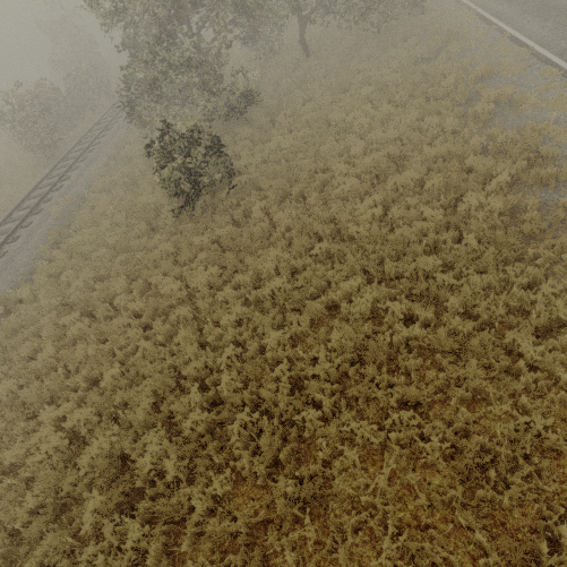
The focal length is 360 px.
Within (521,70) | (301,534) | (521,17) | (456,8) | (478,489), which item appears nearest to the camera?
(478,489)

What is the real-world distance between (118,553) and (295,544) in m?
2.91

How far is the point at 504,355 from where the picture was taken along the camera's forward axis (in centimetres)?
589

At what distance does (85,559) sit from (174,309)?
210 inches

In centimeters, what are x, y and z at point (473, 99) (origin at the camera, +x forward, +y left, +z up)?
(1259, -665, 639)

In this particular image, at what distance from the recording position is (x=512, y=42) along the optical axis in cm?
1466

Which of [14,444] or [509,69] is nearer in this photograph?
[14,444]

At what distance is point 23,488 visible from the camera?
743 centimetres

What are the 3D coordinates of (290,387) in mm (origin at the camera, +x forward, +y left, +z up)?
(6774, -145, -1984)

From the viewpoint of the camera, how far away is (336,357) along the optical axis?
291 inches

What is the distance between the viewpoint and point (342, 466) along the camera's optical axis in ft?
19.2

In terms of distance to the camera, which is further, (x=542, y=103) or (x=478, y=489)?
(x=542, y=103)

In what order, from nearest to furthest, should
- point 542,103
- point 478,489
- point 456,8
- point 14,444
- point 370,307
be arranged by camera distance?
1. point 478,489
2. point 370,307
3. point 14,444
4. point 542,103
5. point 456,8

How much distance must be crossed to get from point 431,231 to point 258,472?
21.1 ft

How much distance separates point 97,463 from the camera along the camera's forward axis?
269 inches

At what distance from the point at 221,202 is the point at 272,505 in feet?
31.2

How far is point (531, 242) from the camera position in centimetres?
742

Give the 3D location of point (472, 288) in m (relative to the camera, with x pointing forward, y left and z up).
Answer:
(6.87, -3.70, -0.10)

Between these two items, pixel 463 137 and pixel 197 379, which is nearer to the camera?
pixel 197 379

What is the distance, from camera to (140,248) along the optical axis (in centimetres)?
1266

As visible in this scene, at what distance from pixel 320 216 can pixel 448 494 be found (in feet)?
25.4

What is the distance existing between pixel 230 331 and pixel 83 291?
6.57 meters

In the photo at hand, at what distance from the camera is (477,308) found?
21.0ft
